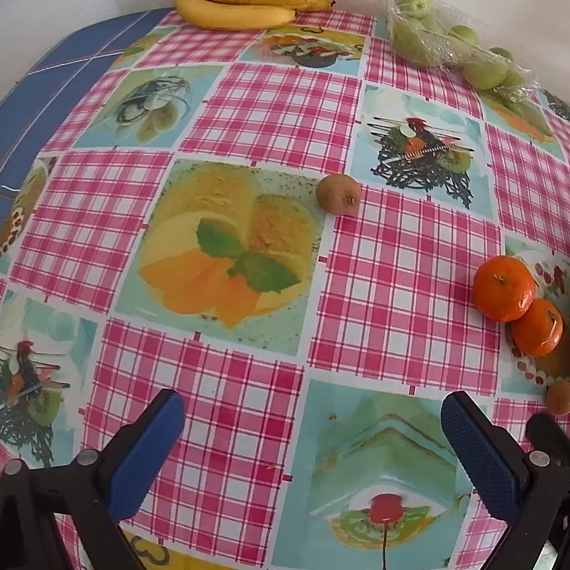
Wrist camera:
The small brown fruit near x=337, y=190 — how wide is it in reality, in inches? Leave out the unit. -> 1.0
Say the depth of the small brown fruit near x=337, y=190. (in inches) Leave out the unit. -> 6.6
